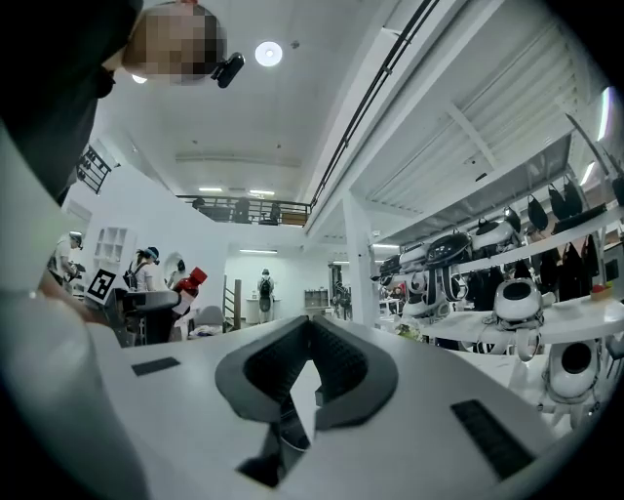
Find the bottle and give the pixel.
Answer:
(192, 282)

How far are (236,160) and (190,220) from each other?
389.2cm

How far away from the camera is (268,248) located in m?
4.884

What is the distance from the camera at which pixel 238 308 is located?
10.233 feet

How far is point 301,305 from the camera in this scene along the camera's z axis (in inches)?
181.22

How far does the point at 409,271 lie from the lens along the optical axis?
102.3cm

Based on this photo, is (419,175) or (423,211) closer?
(419,175)

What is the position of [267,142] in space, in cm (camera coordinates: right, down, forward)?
(-141.6, -329.2, 402.5)

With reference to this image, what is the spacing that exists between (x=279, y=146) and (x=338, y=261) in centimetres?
469.4

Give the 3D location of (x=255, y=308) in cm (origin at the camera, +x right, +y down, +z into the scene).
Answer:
(-177.5, 196.2, 429.0)

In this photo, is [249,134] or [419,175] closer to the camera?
[419,175]

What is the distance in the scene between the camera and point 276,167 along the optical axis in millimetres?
5228

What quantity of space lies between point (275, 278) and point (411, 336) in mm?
4520

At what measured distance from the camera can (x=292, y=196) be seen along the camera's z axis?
262.71 inches

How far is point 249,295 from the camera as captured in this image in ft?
14.156

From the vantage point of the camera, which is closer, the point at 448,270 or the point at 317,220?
the point at 448,270

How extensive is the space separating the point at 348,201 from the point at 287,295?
146.42 inches

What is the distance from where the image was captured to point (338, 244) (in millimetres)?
4495
